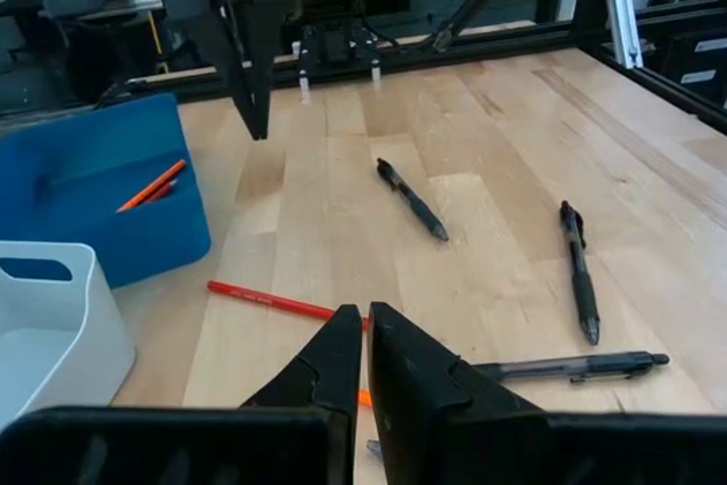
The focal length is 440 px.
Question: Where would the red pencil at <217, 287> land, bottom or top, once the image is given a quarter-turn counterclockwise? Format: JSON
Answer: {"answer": "bottom"}

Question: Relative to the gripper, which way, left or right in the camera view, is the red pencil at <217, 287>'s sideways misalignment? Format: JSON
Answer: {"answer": "left"}

